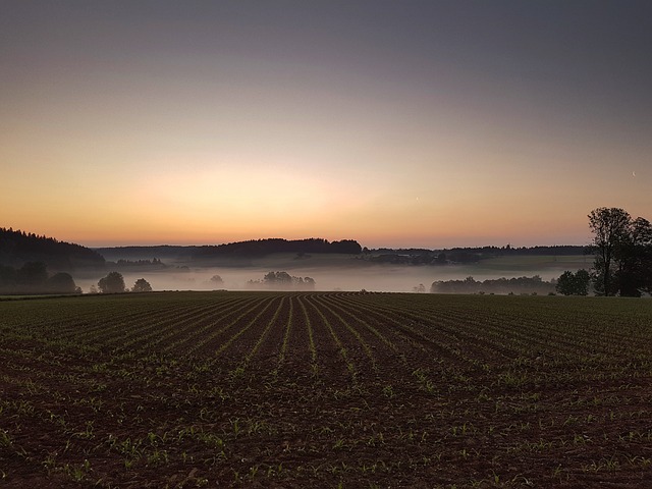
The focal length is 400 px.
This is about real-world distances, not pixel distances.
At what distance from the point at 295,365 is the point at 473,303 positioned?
5284 centimetres

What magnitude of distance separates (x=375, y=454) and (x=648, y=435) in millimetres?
7881

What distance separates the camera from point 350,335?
31391mm

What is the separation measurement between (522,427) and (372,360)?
35.5 feet

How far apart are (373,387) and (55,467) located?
1156 centimetres

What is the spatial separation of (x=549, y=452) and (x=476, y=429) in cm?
227

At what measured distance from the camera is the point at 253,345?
88.5 ft

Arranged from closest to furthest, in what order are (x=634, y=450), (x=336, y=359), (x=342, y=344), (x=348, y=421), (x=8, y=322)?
(x=634, y=450) < (x=348, y=421) < (x=336, y=359) < (x=342, y=344) < (x=8, y=322)

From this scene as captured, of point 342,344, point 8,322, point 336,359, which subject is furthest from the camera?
point 8,322

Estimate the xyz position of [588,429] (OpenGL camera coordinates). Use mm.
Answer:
(7988, -5631, -12156)

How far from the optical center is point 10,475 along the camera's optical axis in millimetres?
9602

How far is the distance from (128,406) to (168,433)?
3.51 m

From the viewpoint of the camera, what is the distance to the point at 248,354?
24.3 meters

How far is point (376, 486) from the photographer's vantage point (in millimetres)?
9055

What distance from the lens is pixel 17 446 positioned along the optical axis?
11.1 meters

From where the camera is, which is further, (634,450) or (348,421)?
(348,421)

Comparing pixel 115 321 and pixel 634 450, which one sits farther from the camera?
pixel 115 321

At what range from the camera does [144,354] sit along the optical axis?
24547 mm

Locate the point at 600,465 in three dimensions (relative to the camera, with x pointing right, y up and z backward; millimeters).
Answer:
(6668, -5357, -9695)

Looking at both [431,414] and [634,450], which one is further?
[431,414]

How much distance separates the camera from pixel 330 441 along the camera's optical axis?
38.4 feet

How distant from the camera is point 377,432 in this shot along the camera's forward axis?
12430mm

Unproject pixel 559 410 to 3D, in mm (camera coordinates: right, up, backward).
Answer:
(8328, -5897, -14219)
